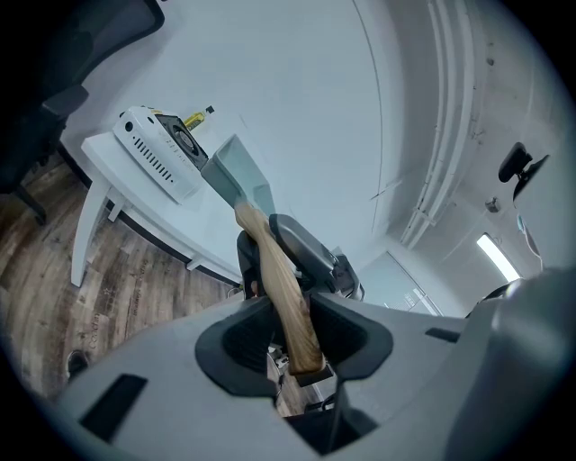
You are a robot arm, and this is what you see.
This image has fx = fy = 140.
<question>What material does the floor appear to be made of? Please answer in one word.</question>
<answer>Wood</answer>
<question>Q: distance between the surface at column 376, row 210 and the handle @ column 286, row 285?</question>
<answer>221.9 centimetres.</answer>
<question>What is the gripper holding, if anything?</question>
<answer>The gripper is holding a utensil by its wooden handle.</answer>
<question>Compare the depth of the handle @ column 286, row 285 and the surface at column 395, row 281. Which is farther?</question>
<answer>The surface at column 395, row 281.</answer>
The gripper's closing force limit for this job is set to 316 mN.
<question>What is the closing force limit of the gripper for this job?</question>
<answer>316 mN</answer>
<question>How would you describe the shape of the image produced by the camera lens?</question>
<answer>The image shows strong fisheye distortion with dark, rounded corners.</answer>
